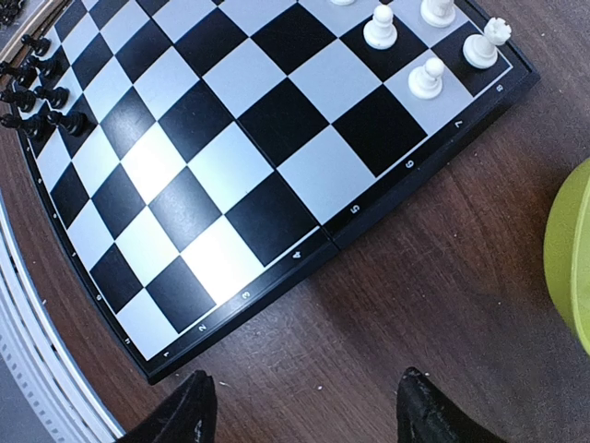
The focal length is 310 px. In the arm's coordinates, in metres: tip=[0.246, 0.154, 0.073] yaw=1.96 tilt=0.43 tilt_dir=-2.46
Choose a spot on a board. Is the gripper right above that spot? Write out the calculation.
Board: pixel (251, 137)
Where the gripper would land: (321, 324)
Offset right in the picture ≈ -0.029 m
Offset up in the picture ≈ 0.092 m
Picture right, in the arm's axes = (cos(yaw), sin(yaw)) = (cos(1.96), sin(1.96)) = (-0.379, 0.925)
Picture up, in the arm's axes = (-sin(yaw), cos(yaw)) = (-0.925, -0.379)
Move = offset right × picture right + offset up × picture up = -0.029 × (-0.379, 0.925) + 0.092 × (-0.925, -0.379) = (-0.074, -0.062) m
Target = tip + move = (0.246, 0.154) + (-0.074, -0.062) = (0.172, 0.092) m
Distance to move = √((-0.074)² + (-0.062)²) = 0.097 m
Lined up (within 0.02 m)? 0.097 ≥ 0.02, so no
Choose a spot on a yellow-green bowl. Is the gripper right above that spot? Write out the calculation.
Yellow-green bowl: pixel (568, 225)
Where the gripper would land: (321, 324)
Offset right in the picture ≈ 0.108 m
Offset up in the picture ≈ 0.050 m
Picture right, in the arm's axes = (cos(yaw), sin(yaw)) = (cos(1.96), sin(1.96)) = (-0.379, 0.925)
Picture up, in the arm's axes = (-sin(yaw), cos(yaw)) = (-0.925, -0.379)
Move = offset right × picture right + offset up × picture up = 0.108 × (-0.379, 0.925) + 0.050 × (-0.925, -0.379) = (-0.087, 0.081) m
Target = tip + move = (0.246, 0.154) + (-0.087, 0.081) = (0.159, 0.235) m
Distance to move = √((-0.087)² + 0.081²) = 0.119 m
Lined up (within 0.02 m)? 0.119 ≥ 0.02, so no
